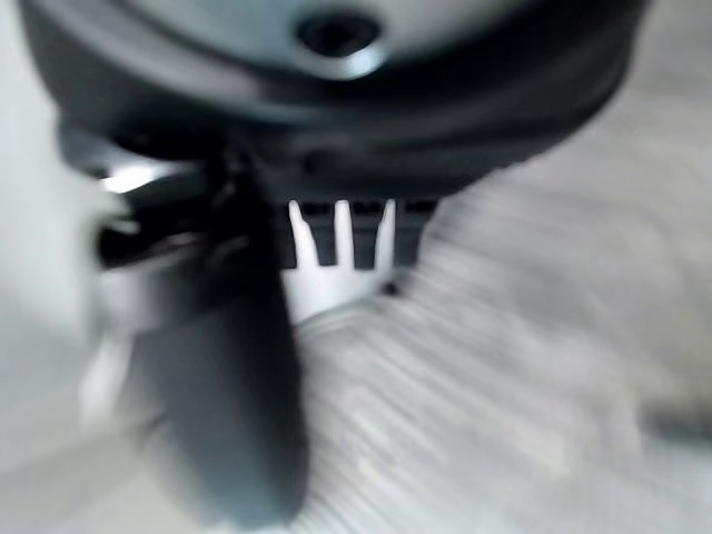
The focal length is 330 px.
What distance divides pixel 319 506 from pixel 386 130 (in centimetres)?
127.5

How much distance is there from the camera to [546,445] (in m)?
0.59

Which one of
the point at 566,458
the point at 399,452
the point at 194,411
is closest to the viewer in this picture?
the point at 194,411

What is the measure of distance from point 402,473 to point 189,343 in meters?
0.91

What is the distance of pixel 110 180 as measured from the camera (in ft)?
0.17

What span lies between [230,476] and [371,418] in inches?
35.04

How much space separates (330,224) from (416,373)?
0.72 metres

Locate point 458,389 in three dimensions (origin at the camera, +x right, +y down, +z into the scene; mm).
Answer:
(218, 233, 700)

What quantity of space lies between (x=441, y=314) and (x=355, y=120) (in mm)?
715

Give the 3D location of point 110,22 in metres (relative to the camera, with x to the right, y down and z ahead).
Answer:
(-0.029, -0.030, 0.039)

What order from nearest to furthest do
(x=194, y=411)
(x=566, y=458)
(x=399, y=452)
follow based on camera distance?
(x=194, y=411) < (x=566, y=458) < (x=399, y=452)

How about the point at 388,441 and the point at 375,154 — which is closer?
the point at 375,154

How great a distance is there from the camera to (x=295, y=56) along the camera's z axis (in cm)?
4.3

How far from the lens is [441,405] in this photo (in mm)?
734

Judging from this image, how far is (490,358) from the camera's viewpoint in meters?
0.65

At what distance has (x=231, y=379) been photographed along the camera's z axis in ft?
0.20

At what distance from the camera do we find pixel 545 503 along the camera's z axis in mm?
594

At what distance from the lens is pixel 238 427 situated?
0.07 metres

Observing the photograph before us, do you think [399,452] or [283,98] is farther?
[399,452]

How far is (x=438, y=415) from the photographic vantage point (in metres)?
0.74

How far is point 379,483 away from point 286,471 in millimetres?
945

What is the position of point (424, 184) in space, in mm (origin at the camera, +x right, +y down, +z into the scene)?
(13, -17, 62)

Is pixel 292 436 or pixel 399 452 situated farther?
pixel 399 452
